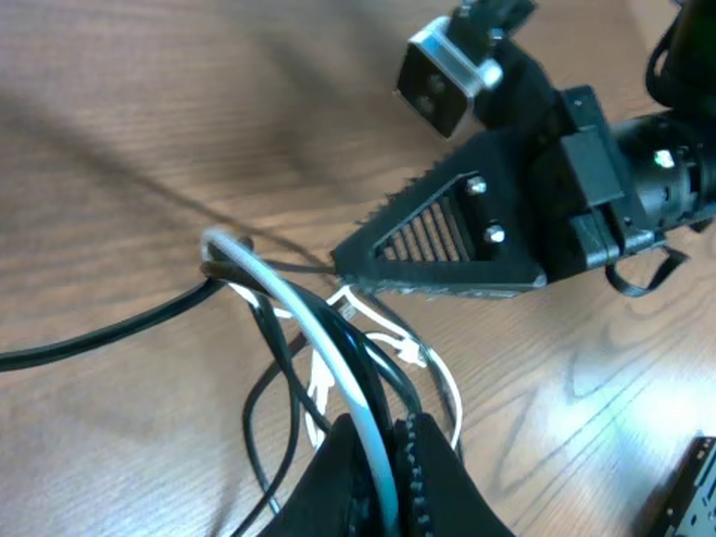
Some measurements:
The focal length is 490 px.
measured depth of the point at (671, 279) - 26 inches
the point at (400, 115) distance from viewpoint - 17 inches
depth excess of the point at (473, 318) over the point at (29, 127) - 6 inches
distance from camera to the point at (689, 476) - 21 inches
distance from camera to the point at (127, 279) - 11 inches
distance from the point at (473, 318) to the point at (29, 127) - 13 inches
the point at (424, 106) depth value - 9 inches
